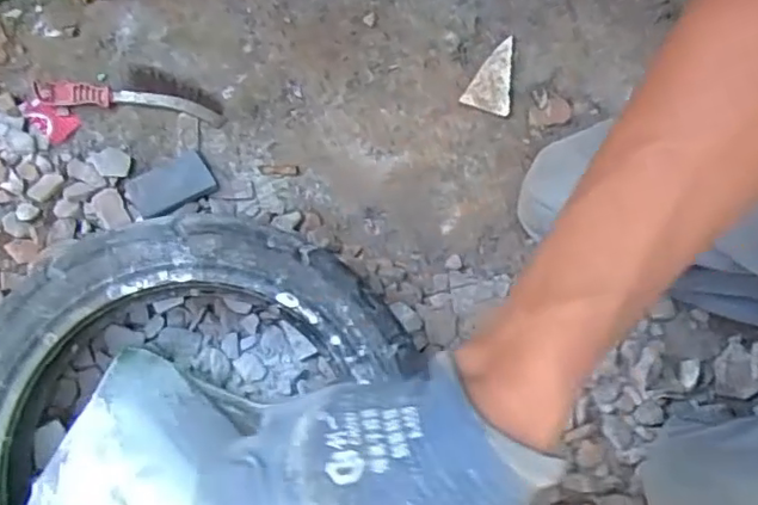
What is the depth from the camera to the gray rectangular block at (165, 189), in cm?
80.6
